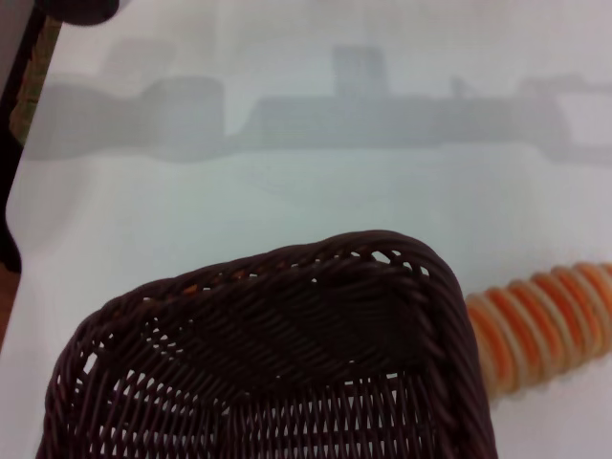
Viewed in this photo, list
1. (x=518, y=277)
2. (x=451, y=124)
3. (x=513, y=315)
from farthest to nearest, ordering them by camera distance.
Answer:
(x=451, y=124) → (x=518, y=277) → (x=513, y=315)

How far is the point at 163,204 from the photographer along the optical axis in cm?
42.1

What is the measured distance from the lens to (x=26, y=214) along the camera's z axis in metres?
0.41

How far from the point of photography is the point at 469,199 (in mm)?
444

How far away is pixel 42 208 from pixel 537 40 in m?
0.45

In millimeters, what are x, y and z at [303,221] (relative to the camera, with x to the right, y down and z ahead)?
(-7, -7, 421)

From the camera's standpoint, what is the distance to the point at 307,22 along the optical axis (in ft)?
1.76

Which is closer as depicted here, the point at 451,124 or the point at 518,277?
the point at 518,277

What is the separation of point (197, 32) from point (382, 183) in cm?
22.3

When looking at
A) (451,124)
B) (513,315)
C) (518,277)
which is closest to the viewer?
(513,315)

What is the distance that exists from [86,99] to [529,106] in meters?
0.37

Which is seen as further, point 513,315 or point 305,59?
point 305,59

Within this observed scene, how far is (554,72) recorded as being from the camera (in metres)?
0.53

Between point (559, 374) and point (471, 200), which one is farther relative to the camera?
point (471, 200)

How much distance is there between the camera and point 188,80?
19.19 inches

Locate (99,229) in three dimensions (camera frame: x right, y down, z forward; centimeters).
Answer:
(-14.8, -0.1, 40.6)

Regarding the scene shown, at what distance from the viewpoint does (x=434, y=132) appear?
47.8 cm

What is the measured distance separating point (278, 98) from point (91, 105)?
14.9 cm

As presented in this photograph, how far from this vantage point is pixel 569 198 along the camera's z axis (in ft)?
1.48

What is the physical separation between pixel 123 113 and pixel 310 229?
0.18m

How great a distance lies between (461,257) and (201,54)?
281mm

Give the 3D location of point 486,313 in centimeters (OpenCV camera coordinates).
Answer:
(10.3, 4.9, 34.5)

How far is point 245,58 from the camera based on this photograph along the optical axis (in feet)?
1.66
